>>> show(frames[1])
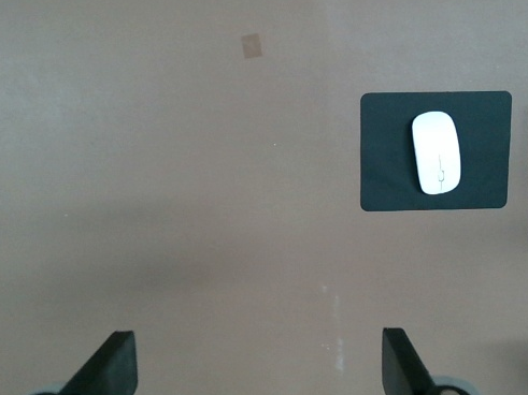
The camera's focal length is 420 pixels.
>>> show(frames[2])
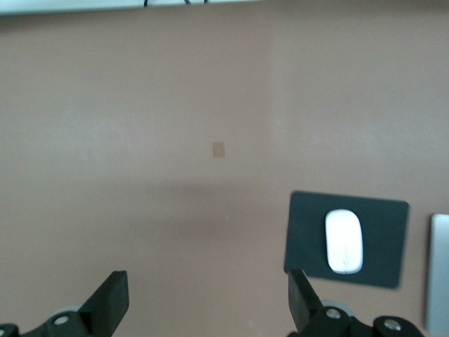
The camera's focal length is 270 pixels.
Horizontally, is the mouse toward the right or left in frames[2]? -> Right.
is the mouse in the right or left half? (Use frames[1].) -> Right.
